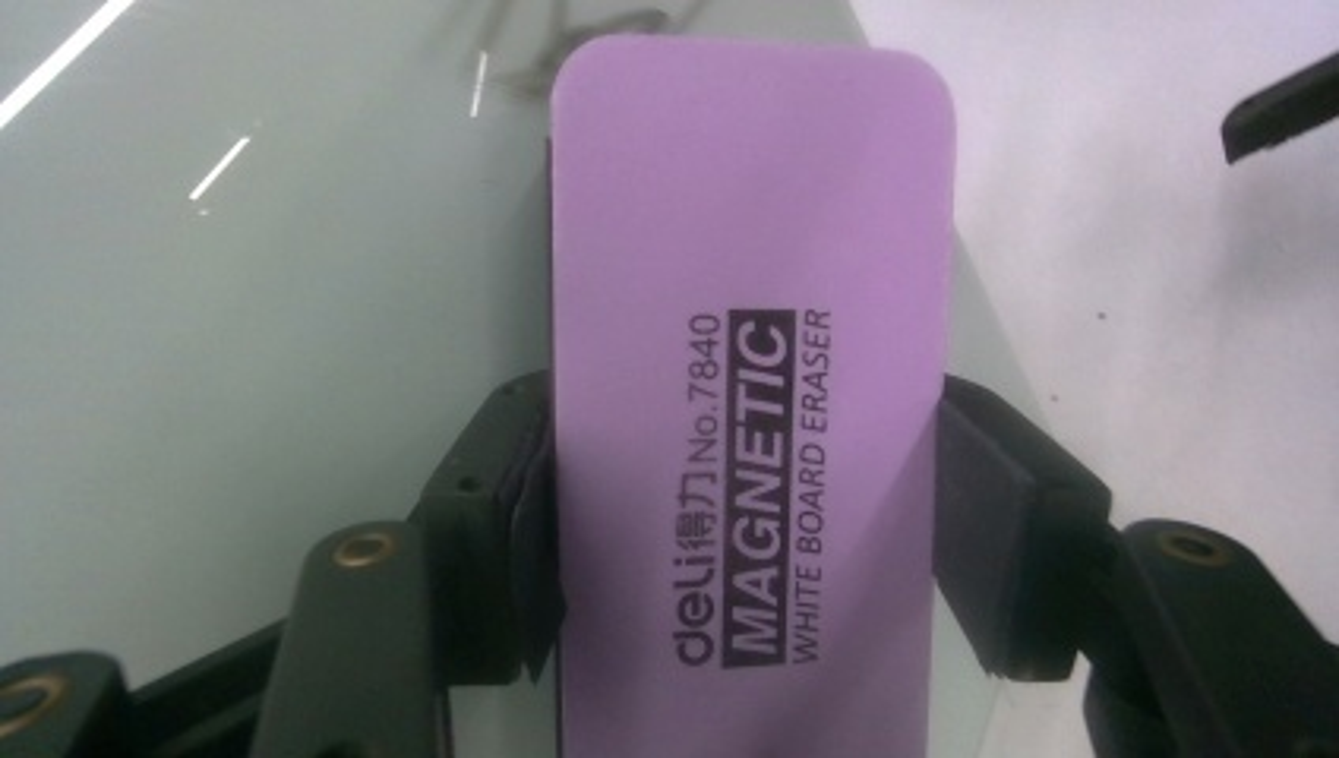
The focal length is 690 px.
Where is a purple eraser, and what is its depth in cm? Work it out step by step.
Location: (756, 156)
Edges: (557, 397), (936, 397)
Apparent size = 936 - 557 = 379 px
True size: about 4.7 cm
Distance from the camera = focal length * true size / apparent size = 690 * 4.7 / 379 = 8.6 cm
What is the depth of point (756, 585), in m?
0.084
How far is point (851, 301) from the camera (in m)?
0.082
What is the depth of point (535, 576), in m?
0.074
